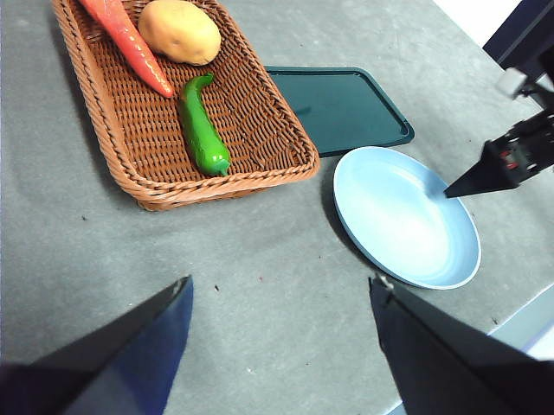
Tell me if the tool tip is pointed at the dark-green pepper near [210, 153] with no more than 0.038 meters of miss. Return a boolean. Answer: False
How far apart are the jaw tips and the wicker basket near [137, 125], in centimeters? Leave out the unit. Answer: 30.5
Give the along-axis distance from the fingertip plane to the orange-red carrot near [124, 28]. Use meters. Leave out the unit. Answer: 0.308
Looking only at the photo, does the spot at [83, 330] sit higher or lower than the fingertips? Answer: Lower
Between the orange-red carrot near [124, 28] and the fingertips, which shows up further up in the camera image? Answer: The orange-red carrot near [124, 28]
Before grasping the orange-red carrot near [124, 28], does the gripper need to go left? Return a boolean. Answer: True
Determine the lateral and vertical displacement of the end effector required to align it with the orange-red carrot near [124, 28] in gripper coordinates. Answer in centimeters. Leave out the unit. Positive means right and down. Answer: [-15.6, -10.2]
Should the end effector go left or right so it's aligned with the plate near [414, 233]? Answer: right
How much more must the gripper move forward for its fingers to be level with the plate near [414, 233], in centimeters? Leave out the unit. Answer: 31.8
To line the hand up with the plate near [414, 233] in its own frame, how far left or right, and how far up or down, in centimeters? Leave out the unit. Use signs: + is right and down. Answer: [15.7, 12.2]
